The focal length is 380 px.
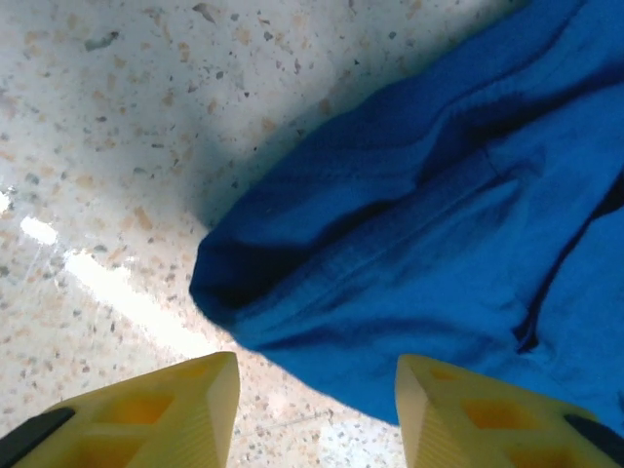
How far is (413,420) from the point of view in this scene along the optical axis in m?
0.08

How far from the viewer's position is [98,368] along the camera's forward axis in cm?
12.4

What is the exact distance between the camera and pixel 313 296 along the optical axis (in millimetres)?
107

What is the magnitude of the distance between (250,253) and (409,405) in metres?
0.06

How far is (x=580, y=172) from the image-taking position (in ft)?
0.46

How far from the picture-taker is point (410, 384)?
80mm

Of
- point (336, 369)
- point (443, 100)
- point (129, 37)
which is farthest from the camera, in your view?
point (336, 369)

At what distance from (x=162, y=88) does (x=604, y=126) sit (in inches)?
5.76

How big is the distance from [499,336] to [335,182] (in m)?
0.12

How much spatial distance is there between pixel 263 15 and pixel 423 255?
79mm

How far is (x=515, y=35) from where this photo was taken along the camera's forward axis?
0.11m

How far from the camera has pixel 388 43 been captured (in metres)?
0.11

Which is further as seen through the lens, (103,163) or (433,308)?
(433,308)

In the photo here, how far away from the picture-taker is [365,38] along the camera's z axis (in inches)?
4.07

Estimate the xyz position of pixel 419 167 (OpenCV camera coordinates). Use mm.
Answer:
(30, -19, 107)

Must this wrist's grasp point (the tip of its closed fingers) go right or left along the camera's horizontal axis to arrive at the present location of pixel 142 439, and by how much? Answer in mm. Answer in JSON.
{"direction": "left", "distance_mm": 27}

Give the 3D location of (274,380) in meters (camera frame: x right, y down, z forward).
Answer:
(-0.015, 0.060, 0.153)

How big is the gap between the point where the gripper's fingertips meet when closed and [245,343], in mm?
29

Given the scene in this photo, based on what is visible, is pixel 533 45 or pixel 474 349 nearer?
pixel 533 45

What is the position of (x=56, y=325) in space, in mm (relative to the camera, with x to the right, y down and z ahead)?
(-77, 28, 113)

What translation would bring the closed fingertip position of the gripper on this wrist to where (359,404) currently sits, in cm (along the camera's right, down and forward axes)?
(1.7, 3.2, 5.3)

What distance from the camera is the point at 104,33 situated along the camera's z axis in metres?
0.09

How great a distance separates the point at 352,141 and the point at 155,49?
5.3 centimetres

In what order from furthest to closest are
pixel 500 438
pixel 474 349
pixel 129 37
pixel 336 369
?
pixel 474 349 → pixel 336 369 → pixel 129 37 → pixel 500 438

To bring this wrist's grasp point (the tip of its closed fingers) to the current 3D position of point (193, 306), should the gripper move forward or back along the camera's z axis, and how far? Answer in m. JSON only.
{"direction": "forward", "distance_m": 0.032}

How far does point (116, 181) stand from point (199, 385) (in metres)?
0.06
